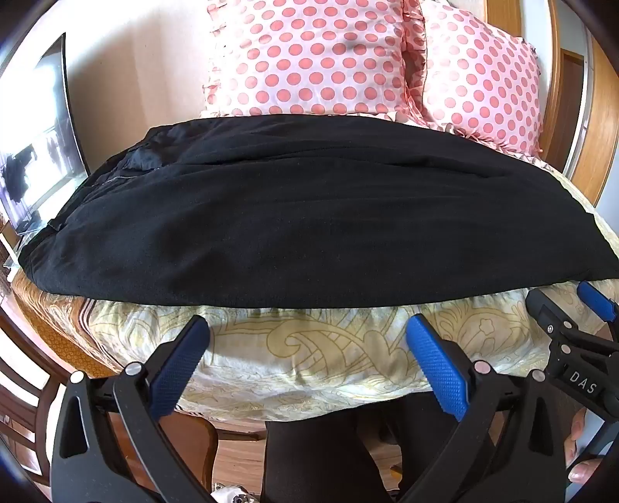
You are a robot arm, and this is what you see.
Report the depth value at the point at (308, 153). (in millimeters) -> 240 millimeters.
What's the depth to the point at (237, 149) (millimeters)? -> 242 millimeters.
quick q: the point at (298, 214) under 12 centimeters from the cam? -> No.
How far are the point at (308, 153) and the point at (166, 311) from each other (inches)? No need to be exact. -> 8 inches.
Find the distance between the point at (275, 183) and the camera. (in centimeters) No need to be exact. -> 21 centimeters.
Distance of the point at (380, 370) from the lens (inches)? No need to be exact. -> 4 inches.
